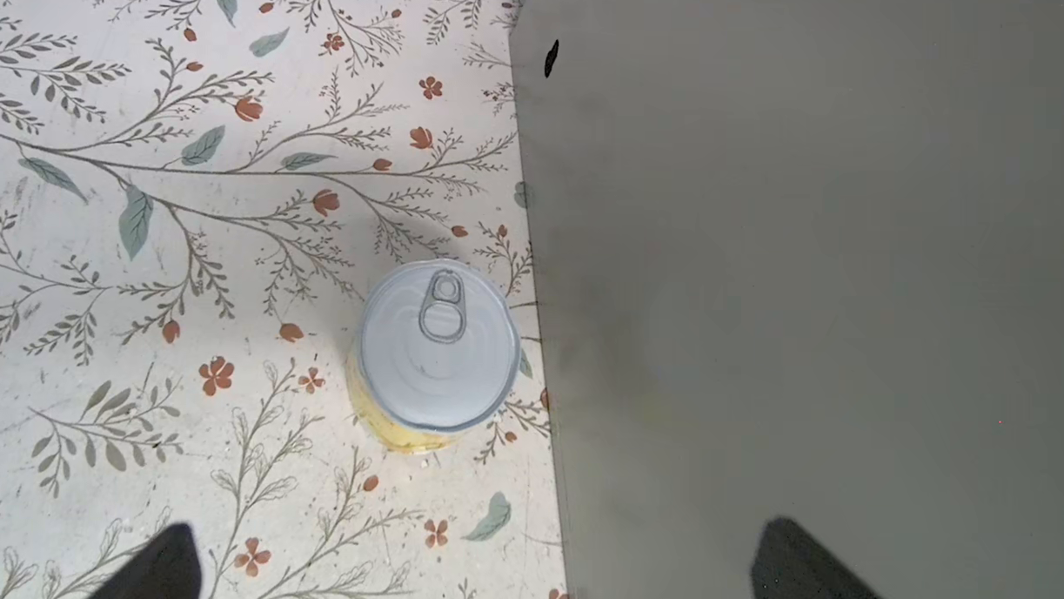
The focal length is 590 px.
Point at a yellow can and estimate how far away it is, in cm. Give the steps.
Location: (438, 347)
Edges: (372, 293), (488, 417)
Size in the image = sqrt((488 - 372)^2 + (417 - 293)^2) = 170 px
Actual size ≈ 7.3 cm
Depth = focal length * actual size / size in the image = 590 * 7.3 / 170 = 25.3 cm
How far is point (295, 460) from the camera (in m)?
0.28
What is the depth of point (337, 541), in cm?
27.2
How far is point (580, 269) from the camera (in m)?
0.29
